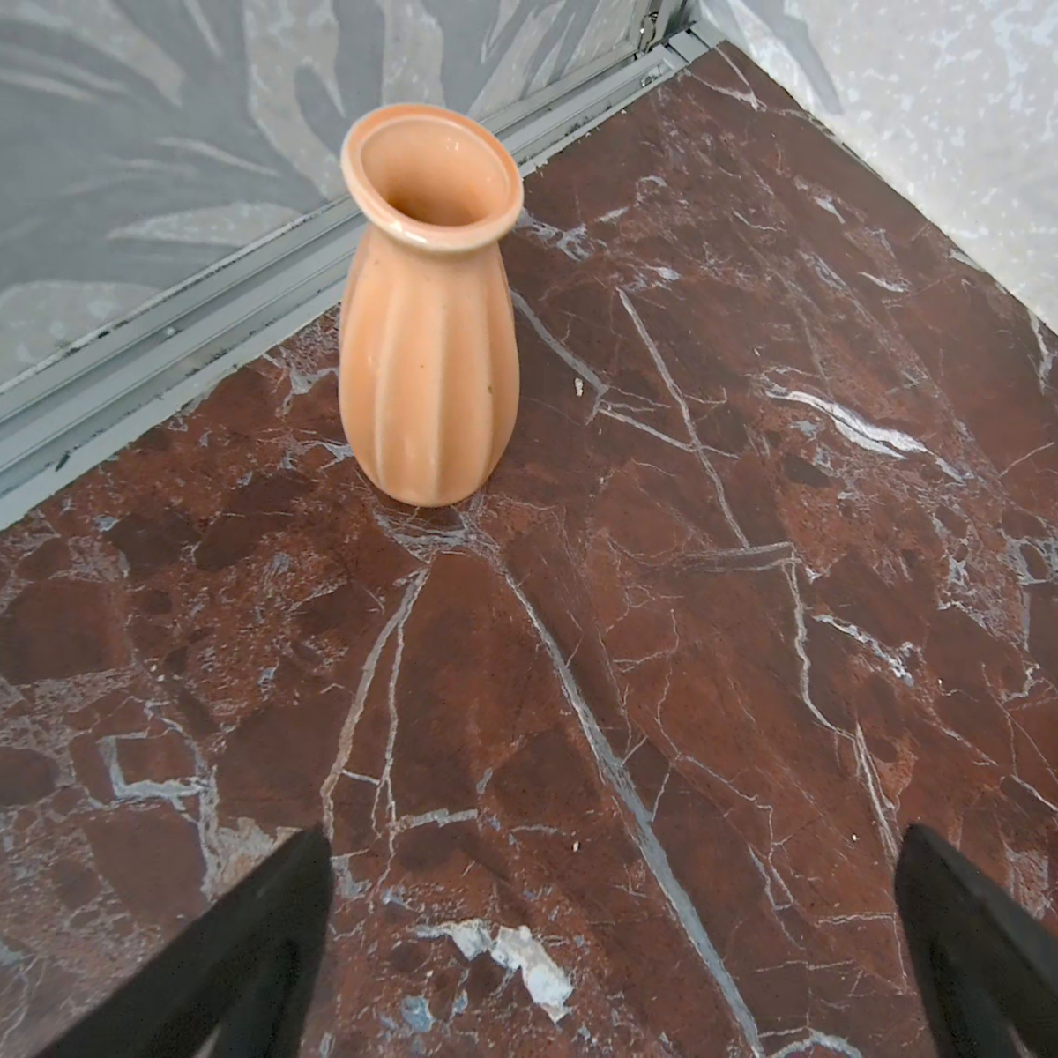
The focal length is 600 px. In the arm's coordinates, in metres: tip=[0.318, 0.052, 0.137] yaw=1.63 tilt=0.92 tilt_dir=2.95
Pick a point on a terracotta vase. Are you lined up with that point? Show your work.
Terracotta vase: at (428, 358)
Where the gripper would land if lowered straight down: (492, 837)
Gap right in the image ≈ -0.036 m
Gap up in the image ≈ 0.111 m
Image right, in the arm's axes = (cos(yaw), sin(yaw)) = (cos(1.63), sin(1.63)) = (-0.059, 0.998)
Image up, in the arm's axes = (-sin(yaw), cos(yaw)) = (-0.998, -0.059)
Move = gap right * image right + gap up * image up = -0.036 * (-0.059, 0.998) + 0.111 * (-0.998, -0.059) = (-0.109, -0.042) m
Target = tip + move = (0.318, 0.052) + (-0.109, -0.042) = (0.209, 0.010) m
Distance to move = sqrt((-0.109)^2 + (-0.042)^2) = 0.117 m
Lined up (within 0.02 m)? 0.117 >= 0.02, so no
